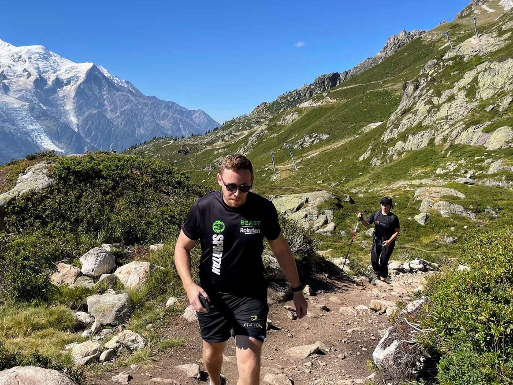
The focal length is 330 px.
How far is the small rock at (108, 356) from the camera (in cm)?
619.1
